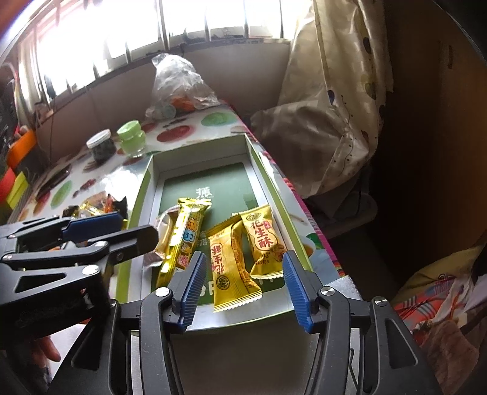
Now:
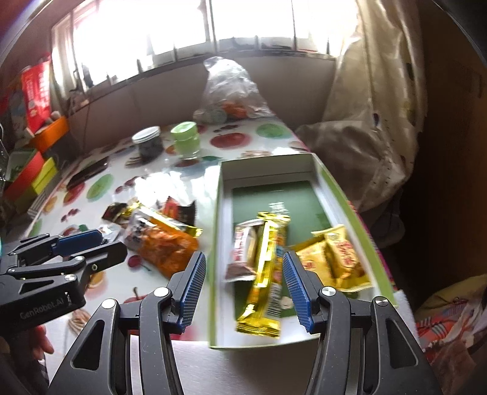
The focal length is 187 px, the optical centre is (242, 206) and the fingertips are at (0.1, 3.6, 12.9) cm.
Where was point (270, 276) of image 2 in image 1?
[174, 262]
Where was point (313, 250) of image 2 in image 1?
[223, 232]
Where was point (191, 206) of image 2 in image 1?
[123, 200]
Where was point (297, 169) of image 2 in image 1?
[230, 153]
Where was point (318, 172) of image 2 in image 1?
[250, 153]
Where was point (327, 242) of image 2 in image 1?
[243, 222]
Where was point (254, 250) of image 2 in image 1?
[167, 236]
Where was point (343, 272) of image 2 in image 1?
[258, 255]
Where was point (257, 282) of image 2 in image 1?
[162, 267]
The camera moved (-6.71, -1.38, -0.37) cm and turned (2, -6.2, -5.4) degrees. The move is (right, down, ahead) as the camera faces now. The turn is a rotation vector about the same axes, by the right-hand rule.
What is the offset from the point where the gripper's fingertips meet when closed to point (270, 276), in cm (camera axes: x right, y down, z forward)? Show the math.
Same point in image 1: (174, 262)
Lens distortion: too large to triangulate
Depth by eye: about 14.7 cm
Right of the camera: about 2.3 cm
Down from the camera: about 5.8 cm
From the fingertips = (right, down, depth) - fingertips = (2.3, 5.8, 14.7) - (0.1, 3.6, 12.9) = (2.2, 2.2, 1.8) cm
Is that point where the fingertips would close? no
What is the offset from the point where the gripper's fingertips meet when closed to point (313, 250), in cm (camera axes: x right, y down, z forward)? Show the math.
Same point in image 1: (223, 232)
Lens distortion: too large to triangulate
Depth by eye: about 16.1 cm
Right of the camera: about 6.6 cm
Down from the camera: about 4.0 cm
From the fingertips = (right, down, depth) - fingertips = (6.6, 4.0, 16.1) - (0.1, 3.6, 12.9) = (6.5, 0.4, 3.2) cm
Is that point where the fingertips would close? no
